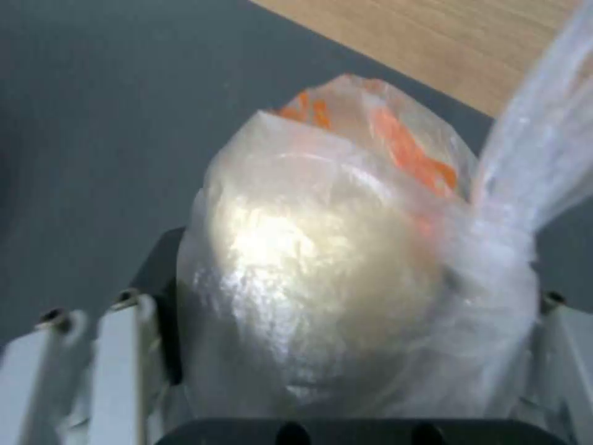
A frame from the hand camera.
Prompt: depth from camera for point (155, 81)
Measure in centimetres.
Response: 16.1 cm, roughly.

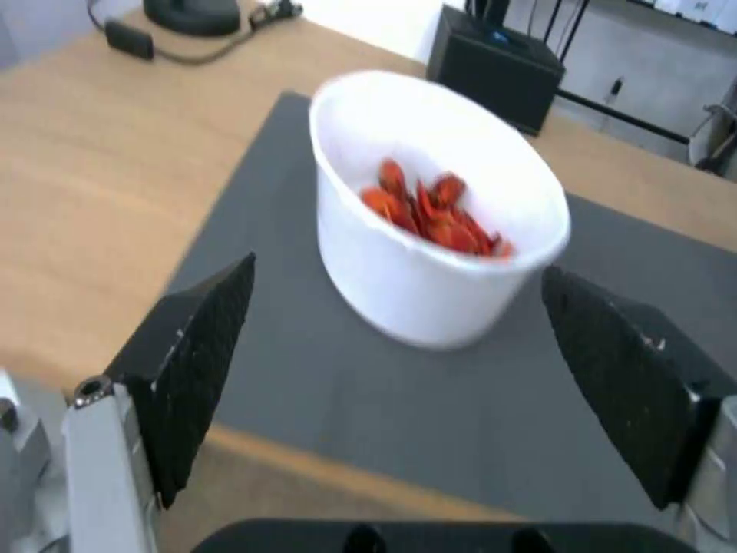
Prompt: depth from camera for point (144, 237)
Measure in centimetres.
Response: 31.4 cm, roughly.

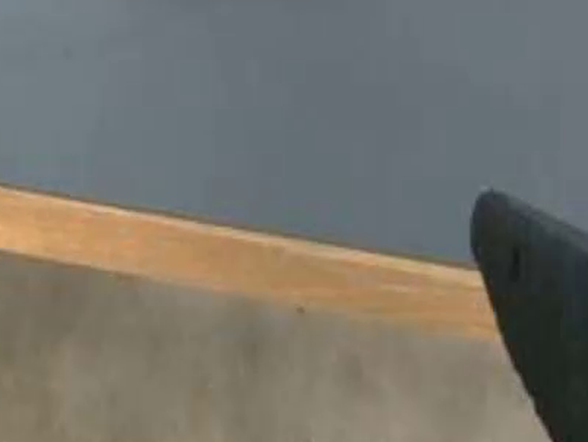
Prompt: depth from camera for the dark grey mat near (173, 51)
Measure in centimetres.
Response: 25.0 cm, roughly.

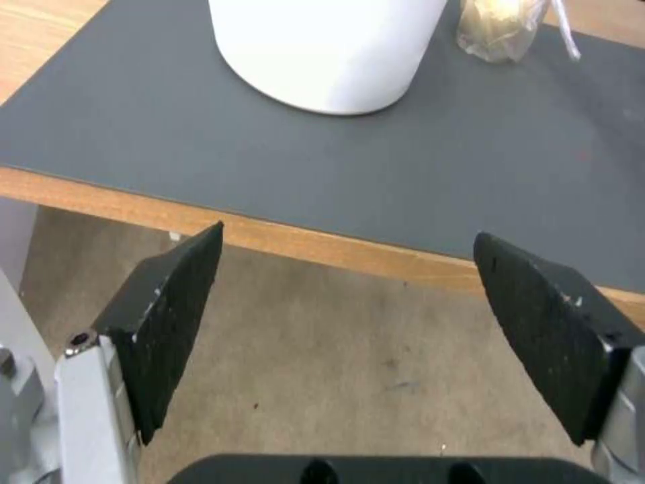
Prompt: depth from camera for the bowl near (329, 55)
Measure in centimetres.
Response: 22.3 cm, roughly.

